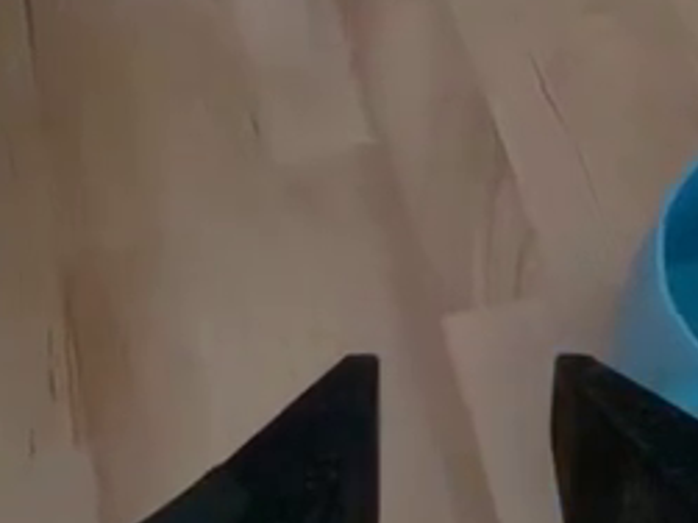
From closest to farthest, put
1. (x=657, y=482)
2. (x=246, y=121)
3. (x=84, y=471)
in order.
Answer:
(x=657, y=482), (x=84, y=471), (x=246, y=121)

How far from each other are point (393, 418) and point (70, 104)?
0.620 feet

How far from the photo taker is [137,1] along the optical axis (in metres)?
0.400

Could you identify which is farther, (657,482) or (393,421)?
(393,421)

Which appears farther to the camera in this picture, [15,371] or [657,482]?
[15,371]

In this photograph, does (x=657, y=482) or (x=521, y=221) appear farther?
(x=521, y=221)

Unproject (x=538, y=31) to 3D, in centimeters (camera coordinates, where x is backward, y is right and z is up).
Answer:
(-39.0, 8.3, 10.1)

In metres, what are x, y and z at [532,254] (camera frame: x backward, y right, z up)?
(-0.357, 0.074, 0.003)

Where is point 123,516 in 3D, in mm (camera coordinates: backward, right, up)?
(-330, -81, -91)

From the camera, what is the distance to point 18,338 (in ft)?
1.157

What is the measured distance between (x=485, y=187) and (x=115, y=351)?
0.160 metres

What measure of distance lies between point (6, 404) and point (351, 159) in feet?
0.535

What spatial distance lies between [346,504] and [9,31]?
0.372 metres

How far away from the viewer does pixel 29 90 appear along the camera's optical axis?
0.387m

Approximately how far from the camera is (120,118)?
38.2cm

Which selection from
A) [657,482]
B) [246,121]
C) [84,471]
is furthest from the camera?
[246,121]

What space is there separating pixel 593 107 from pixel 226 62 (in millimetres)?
158

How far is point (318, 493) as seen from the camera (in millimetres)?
71

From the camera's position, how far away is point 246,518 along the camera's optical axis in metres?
0.067

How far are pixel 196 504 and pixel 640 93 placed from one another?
350 millimetres

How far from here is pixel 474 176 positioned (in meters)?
0.369

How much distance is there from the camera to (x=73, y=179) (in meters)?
0.374

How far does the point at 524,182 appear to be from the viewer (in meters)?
0.368
